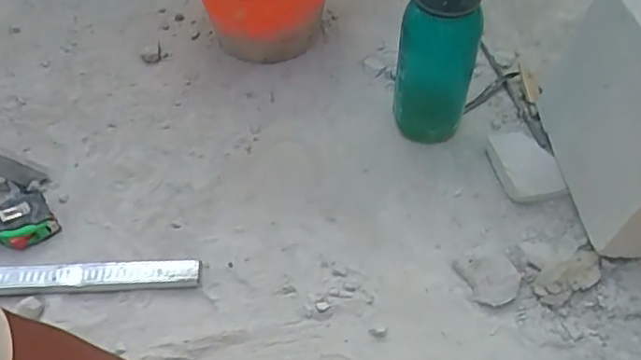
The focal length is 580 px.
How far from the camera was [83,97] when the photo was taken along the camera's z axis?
85.4cm

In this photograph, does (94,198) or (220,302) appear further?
(94,198)

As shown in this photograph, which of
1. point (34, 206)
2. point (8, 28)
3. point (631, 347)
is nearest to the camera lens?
point (631, 347)

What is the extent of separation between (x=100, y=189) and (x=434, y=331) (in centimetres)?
45.8

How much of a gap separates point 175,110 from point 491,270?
49.1cm

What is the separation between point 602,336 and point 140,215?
547 mm

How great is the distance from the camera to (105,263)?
65.5 centimetres

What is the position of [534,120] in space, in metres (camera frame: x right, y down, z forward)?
(0.302, -0.083, 0.810)

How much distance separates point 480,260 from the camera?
2.126ft

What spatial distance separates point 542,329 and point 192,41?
680 mm

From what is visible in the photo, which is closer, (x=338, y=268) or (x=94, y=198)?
(x=338, y=268)

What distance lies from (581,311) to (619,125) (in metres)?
0.21

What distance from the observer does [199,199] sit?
0.73 metres

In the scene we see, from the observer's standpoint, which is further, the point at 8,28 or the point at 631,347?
the point at 8,28

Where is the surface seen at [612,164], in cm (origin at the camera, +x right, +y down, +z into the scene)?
(32.0, -1.7, 63.2)

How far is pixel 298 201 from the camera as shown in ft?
2.37

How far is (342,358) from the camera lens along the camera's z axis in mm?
600

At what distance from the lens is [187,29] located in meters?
0.97

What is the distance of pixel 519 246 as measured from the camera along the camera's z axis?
669mm

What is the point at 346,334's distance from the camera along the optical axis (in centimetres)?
61.5

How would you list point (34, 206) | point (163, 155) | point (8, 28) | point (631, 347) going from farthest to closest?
point (8, 28), point (163, 155), point (34, 206), point (631, 347)

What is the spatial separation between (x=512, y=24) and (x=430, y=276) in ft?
1.70

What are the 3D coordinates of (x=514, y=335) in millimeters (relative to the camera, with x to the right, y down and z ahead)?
(206, 165, 612)
